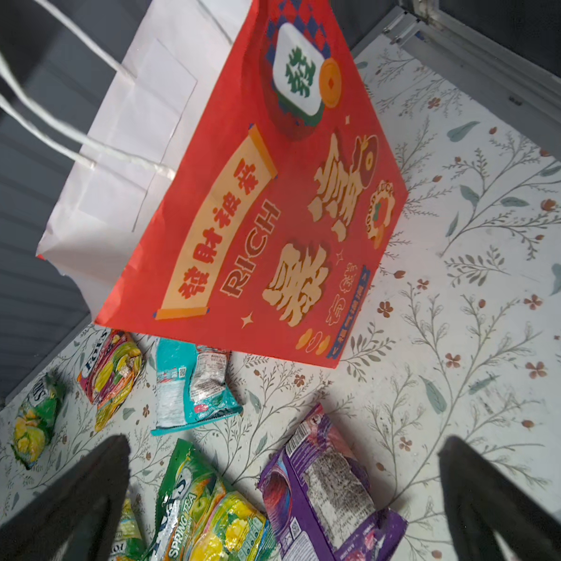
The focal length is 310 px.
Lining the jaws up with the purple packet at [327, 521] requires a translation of 3.4 cm right and 21.1 cm down.
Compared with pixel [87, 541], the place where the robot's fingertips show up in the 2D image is higher.
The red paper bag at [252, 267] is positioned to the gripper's left.
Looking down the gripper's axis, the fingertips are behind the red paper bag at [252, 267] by 11.8 cm.
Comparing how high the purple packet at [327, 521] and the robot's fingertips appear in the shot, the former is lower.
